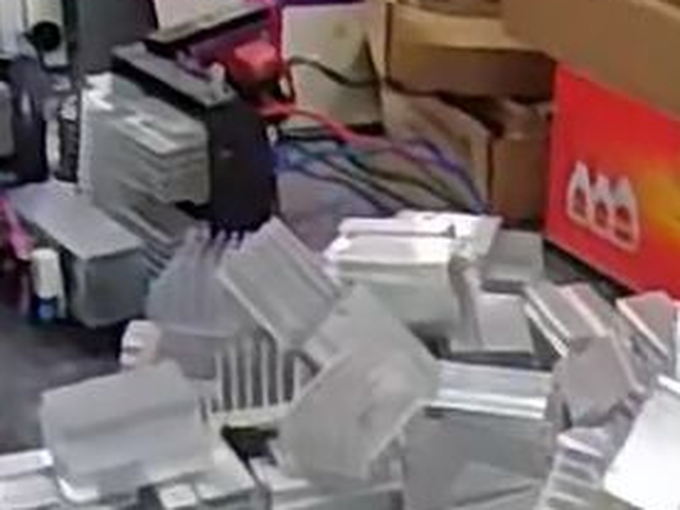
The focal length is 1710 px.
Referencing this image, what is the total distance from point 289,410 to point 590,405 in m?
0.129

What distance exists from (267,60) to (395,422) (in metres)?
0.319

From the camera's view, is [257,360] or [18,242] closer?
[257,360]

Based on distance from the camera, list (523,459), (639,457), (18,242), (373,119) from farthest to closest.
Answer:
(373,119)
(18,242)
(523,459)
(639,457)

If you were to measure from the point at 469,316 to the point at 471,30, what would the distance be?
24.7cm

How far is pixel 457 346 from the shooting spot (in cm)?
77.4

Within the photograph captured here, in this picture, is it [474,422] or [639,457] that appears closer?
[639,457]

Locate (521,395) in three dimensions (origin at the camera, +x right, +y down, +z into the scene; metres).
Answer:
(0.078, 0.060, 0.733)

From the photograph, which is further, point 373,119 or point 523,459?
point 373,119

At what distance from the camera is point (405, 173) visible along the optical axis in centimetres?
94.7

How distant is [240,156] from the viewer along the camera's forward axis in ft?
2.936

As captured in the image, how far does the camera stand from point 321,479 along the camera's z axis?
0.676m

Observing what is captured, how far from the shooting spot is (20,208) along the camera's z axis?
2.878 ft

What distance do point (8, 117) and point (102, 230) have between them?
8.4 centimetres

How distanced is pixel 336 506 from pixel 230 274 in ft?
0.391

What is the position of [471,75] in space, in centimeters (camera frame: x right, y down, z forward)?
(7.6, -10.4, 99.0)

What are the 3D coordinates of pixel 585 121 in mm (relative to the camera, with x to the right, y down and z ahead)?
(129, -70, 899)

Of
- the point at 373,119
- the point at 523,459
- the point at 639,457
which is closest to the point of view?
the point at 639,457

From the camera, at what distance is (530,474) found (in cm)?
67.7

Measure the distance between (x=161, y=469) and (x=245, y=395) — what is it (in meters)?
0.059

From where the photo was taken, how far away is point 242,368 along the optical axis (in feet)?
2.370

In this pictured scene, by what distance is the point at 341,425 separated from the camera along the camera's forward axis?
691 mm

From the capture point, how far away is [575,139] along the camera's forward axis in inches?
36.01
